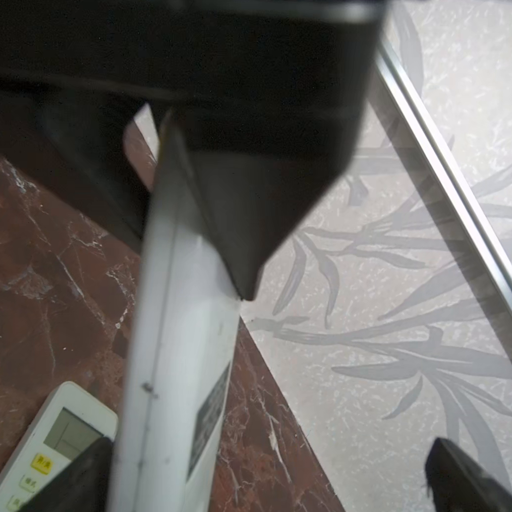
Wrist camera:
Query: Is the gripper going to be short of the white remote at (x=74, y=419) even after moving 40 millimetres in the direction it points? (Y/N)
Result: Y.
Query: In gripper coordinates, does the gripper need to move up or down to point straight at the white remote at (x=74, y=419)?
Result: Down.
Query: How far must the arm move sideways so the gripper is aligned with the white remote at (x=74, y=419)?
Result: Left: 5.2 inches.
